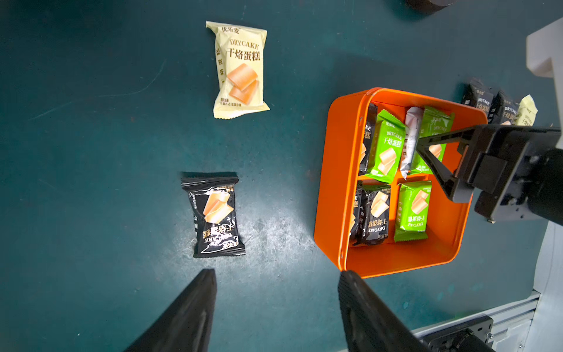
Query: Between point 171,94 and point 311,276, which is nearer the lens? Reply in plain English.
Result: Point 171,94 is in front.
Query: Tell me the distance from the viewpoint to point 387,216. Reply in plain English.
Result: 10.2 inches or so.
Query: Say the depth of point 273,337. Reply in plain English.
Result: Looks like 10.1 inches.
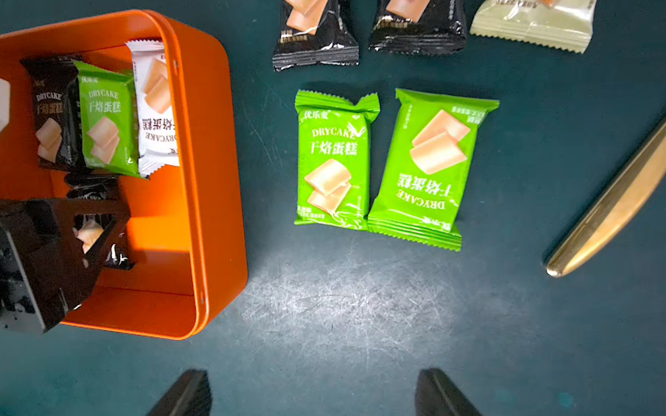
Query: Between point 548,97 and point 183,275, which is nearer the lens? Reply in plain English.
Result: Point 548,97 is in front.
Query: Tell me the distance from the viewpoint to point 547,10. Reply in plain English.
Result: 7.0 inches or so.
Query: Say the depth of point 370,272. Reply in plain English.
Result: Looks like 9.3 inches.
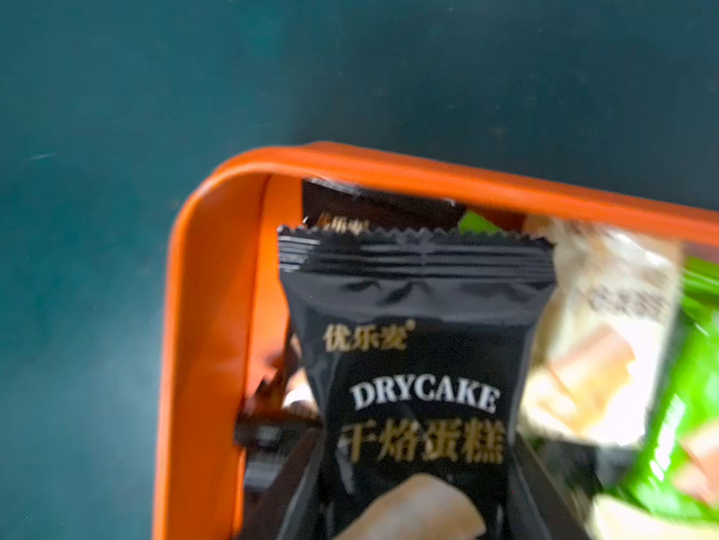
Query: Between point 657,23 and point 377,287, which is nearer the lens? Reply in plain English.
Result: Point 377,287 is in front.
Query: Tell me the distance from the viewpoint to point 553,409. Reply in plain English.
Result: 4.9 inches or so.
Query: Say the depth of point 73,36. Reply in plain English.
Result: Looks like 5.6 inches.
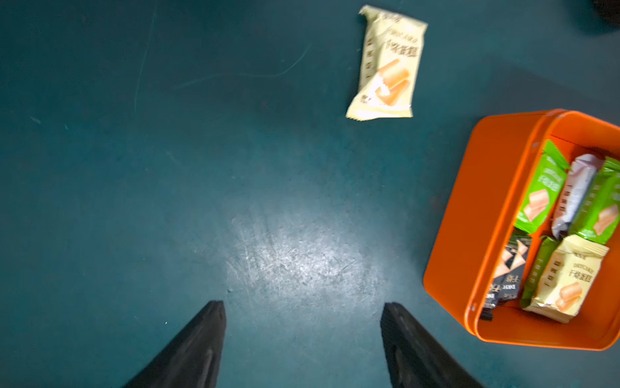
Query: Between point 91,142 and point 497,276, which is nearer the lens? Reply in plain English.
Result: Point 91,142 is in front.
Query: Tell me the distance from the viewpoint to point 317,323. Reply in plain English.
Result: 8.9 inches or so.
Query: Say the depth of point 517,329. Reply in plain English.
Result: Looks like 8.8 inches.
